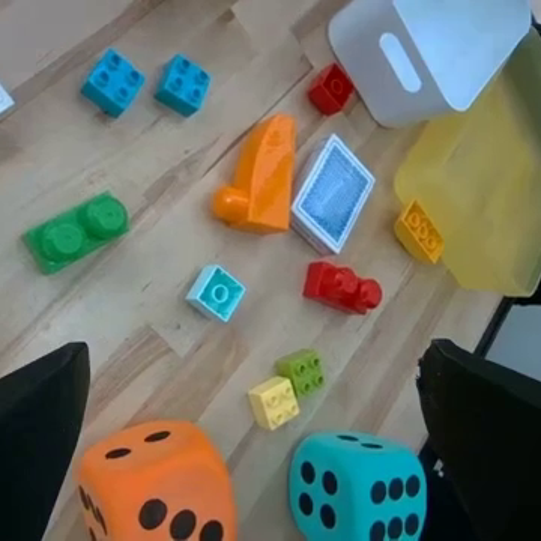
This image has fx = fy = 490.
If the photo were rotated 180 degrees, which side of the teal die located at (356, 478) would the blue block located at (111, 84) be on, left or right?
right
To stack the teal die located at (356, 478) on top of the blue block located at (111, 84), which way across the picture must the teal die located at (356, 478) be moved, right or left?
left
To approach the red block located at (335, 287) from its side facing toward the gripper, should you come in from the left or right, in the camera's view?
left
